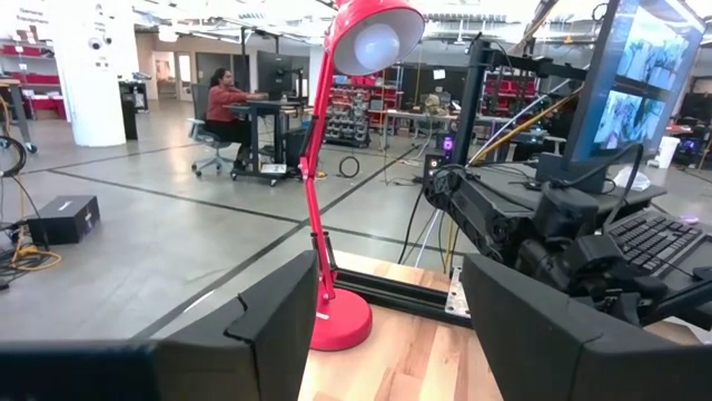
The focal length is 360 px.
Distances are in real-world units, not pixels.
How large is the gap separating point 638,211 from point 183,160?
5.06 m

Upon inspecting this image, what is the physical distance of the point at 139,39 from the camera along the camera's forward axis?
5.79 m

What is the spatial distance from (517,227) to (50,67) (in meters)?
7.48

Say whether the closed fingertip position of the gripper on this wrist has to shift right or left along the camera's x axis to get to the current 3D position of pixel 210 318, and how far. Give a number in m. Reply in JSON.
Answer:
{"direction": "left", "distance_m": 0.038}

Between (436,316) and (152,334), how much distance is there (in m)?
1.66

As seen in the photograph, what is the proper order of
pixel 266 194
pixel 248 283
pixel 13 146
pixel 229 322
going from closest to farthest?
pixel 229 322 → pixel 248 283 → pixel 13 146 → pixel 266 194

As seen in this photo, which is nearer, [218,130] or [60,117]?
[218,130]

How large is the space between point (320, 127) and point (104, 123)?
19.171ft

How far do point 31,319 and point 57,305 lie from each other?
119mm

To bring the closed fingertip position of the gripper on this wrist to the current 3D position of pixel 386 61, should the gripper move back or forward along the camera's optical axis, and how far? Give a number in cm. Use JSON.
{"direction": "forward", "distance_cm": 35.9}

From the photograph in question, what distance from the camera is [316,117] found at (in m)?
0.59

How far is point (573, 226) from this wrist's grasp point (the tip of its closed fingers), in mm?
453

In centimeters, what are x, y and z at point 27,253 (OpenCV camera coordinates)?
(-220.3, 32.8, 236.6)

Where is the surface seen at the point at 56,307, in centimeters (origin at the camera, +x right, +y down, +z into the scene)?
(-161.4, 55.4, 189.9)

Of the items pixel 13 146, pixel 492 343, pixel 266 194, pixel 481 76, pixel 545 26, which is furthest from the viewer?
pixel 545 26

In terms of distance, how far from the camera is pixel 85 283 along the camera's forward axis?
83.54 inches

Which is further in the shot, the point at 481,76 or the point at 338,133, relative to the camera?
the point at 338,133

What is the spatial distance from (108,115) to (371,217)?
4290 mm

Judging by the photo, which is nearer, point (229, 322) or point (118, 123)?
point (229, 322)

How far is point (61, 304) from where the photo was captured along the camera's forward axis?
6.336 ft

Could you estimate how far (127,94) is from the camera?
5497mm

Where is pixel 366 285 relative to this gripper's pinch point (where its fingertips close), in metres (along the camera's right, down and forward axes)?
(0.005, 0.145, 0.617)

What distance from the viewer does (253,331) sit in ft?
0.20

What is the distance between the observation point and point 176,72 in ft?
19.14

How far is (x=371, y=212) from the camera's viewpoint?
3592mm

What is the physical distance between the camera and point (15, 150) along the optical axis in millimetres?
2547

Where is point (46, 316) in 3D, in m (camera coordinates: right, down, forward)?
(-1.605, 0.579, 1.828)
